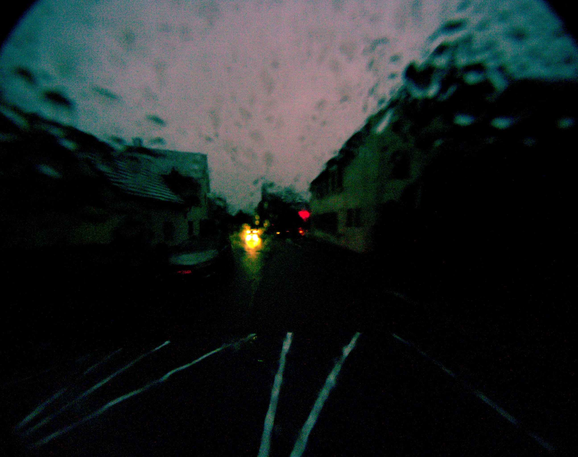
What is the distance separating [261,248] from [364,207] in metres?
11.0

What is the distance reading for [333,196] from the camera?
1536cm

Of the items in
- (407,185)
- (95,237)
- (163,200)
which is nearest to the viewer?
(95,237)

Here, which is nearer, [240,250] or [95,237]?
[95,237]

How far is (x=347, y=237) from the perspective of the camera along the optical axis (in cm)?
1227

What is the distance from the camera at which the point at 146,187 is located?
11654 mm

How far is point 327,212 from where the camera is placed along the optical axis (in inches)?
695

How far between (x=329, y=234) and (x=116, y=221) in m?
13.6

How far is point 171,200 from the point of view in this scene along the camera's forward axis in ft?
43.6

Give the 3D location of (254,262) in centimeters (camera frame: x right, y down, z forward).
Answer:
(-191, 169, 1079)

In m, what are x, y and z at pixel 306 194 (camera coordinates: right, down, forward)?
(1.53, -3.38, 19.04)

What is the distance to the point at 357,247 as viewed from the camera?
10819 mm

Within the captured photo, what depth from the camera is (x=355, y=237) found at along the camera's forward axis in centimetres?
1103

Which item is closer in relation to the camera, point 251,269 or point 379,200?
point 379,200

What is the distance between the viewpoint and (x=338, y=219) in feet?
46.6

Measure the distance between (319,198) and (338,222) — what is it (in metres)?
7.26

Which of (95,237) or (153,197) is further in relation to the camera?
(153,197)

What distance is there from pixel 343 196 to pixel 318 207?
8491mm

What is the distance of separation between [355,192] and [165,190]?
12.3 m

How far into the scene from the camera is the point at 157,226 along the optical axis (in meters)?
12.0

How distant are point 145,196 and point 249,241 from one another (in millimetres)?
19369

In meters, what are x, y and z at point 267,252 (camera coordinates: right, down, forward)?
(-1.71, 1.62, 15.31)

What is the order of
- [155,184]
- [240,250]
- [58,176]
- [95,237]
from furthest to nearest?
[240,250] → [155,184] → [95,237] → [58,176]
